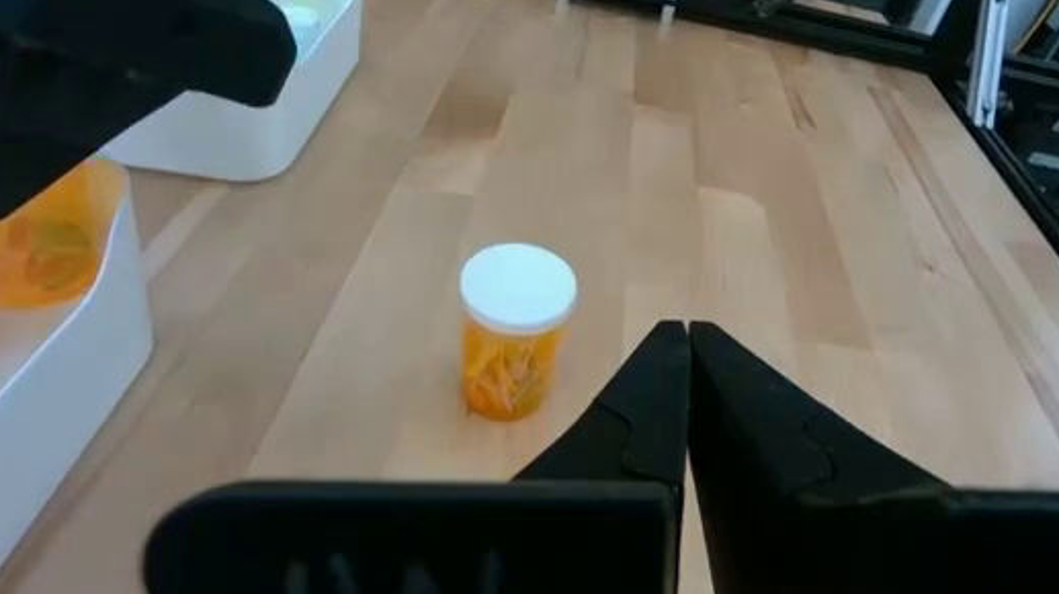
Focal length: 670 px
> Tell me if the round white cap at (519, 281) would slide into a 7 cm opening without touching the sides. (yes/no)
yes
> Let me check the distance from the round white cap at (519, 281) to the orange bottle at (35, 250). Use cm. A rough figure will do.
19 cm
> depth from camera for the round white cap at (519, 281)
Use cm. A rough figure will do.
26 cm
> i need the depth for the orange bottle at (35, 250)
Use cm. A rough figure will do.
25 cm
